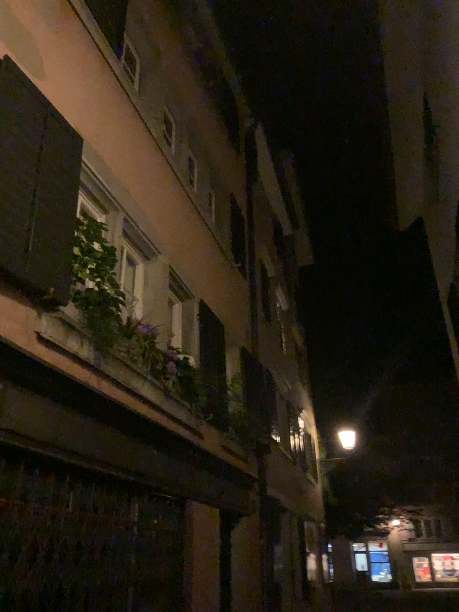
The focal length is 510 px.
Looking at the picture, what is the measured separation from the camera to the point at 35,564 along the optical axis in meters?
2.73

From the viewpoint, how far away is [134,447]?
12.4ft

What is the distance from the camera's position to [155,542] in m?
4.07

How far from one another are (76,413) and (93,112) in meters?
2.44

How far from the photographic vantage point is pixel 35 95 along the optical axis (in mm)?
3256

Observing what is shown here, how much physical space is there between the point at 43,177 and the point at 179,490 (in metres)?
2.91

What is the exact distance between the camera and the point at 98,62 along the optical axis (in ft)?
15.1

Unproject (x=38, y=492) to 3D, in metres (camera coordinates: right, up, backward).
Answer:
(-1.10, -1.12, -2.96)

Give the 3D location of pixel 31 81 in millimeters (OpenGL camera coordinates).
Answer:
(-1258, 1392, -3258)

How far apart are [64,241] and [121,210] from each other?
55.8 inches

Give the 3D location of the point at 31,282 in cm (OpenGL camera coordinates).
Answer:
(-110, 10, -286)

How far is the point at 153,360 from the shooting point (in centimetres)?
422

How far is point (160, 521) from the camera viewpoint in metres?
4.21

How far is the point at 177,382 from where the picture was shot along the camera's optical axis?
4566 mm

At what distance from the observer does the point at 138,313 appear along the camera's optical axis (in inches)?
197
